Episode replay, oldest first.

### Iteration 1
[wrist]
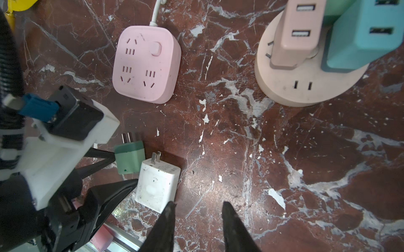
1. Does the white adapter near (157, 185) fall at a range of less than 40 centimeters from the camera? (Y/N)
Y
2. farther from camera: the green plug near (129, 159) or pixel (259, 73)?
The green plug near (129, 159)

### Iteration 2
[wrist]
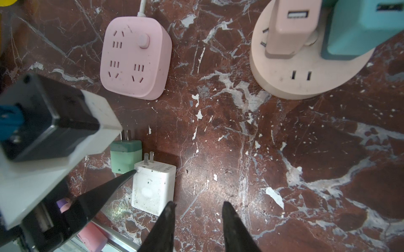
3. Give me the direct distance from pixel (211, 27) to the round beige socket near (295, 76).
12.0 centimeters
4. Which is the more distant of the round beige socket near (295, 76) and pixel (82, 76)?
Pixel (82, 76)
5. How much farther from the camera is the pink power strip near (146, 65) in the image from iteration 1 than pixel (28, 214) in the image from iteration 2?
10.7 centimeters

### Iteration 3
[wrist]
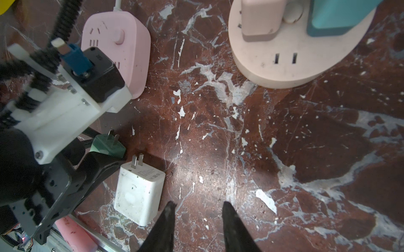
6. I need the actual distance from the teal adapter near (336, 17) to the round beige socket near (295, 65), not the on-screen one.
3.2 centimeters
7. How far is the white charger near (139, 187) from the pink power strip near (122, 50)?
15.7 centimeters
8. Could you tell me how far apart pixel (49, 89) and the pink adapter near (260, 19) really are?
16.5 centimeters
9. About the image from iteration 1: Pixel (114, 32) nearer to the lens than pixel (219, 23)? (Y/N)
N
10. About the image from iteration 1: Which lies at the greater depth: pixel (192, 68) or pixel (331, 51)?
Pixel (192, 68)
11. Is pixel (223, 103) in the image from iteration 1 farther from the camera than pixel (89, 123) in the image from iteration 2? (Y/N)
Y
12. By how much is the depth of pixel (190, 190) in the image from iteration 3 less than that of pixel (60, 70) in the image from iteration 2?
9.8 centimeters
